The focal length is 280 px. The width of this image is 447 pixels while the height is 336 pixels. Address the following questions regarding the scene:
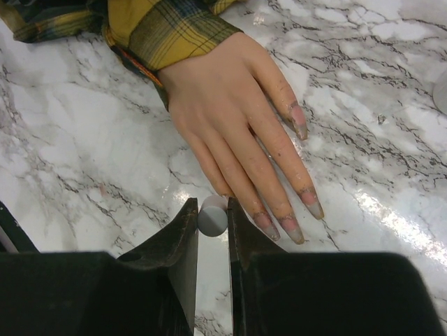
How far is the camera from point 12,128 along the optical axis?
0.938 feet

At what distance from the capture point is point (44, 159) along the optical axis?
269 mm

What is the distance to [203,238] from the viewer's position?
21.4cm

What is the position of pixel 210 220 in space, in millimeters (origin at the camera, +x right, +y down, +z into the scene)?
(-7, 24, 129)

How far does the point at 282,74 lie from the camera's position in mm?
193

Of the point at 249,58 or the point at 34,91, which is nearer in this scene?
the point at 249,58

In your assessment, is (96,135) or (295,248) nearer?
(295,248)

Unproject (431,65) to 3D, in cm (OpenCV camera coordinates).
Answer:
(13.7, -6.9, 18.0)

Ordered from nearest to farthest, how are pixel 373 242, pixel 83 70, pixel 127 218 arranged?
pixel 373 242, pixel 127 218, pixel 83 70

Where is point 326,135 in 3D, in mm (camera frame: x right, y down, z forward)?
(72, -24, 195)

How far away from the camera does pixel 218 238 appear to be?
21.1cm

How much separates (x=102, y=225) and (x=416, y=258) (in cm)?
24.1

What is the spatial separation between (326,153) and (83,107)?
0.22 m

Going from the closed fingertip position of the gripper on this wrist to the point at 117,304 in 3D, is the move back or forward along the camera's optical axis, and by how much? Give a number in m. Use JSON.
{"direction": "back", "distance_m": 0.106}

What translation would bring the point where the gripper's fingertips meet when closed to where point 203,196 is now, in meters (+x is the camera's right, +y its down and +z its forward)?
(-0.011, 0.001, 0.068)

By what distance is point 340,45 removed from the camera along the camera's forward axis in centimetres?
19.8

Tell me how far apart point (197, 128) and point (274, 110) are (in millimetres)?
58

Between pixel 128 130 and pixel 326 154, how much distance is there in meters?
0.17

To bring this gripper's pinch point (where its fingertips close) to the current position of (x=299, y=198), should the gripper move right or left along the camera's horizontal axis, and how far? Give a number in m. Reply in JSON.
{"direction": "right", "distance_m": 0.059}

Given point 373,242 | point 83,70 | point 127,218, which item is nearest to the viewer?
point 373,242

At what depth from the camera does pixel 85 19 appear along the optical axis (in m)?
0.25

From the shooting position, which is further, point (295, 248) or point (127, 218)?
point (127, 218)

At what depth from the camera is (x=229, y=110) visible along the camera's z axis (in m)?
0.18

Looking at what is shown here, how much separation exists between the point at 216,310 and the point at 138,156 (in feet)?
0.46

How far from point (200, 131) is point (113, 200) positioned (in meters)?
0.11

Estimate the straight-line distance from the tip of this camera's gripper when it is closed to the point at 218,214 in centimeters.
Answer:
2.1

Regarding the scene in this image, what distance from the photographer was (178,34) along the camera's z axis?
191mm
